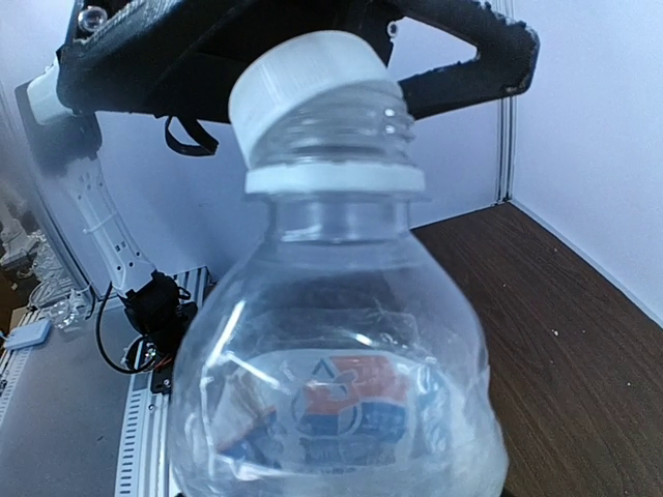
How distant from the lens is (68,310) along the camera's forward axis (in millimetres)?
624

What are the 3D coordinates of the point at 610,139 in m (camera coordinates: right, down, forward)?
(0.458, -0.179, 0.444)

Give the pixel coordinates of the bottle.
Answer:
[332,362]

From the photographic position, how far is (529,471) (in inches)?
11.47

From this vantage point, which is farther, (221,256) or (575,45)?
(221,256)

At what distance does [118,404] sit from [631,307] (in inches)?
33.10

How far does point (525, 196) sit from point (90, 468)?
0.97 metres

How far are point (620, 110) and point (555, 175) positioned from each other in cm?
21.7

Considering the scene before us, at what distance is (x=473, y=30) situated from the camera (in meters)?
0.07

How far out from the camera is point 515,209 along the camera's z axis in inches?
28.25

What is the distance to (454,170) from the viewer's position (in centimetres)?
74.1

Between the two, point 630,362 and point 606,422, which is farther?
point 630,362

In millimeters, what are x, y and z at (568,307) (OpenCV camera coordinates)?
(367, 96, 469)

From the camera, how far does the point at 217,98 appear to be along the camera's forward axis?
3.67 inches

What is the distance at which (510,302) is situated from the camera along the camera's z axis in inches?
19.89

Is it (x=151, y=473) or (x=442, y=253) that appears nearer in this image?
(x=151, y=473)

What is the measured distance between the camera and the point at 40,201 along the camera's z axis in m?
0.52

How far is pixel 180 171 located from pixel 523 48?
2.097 feet
